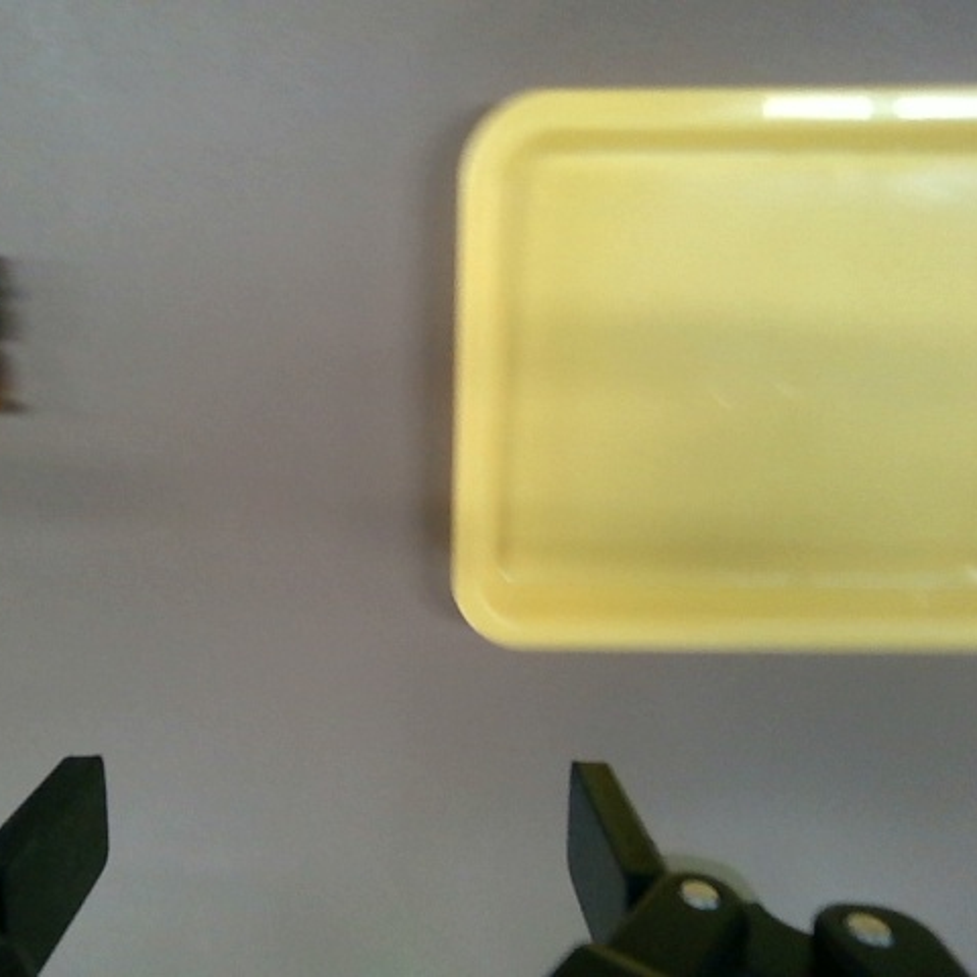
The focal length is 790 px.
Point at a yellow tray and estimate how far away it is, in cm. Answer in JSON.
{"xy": [760, 367], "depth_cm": 38.6}
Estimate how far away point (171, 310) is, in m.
0.38
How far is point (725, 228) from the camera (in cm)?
36.4
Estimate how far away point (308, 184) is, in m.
0.36
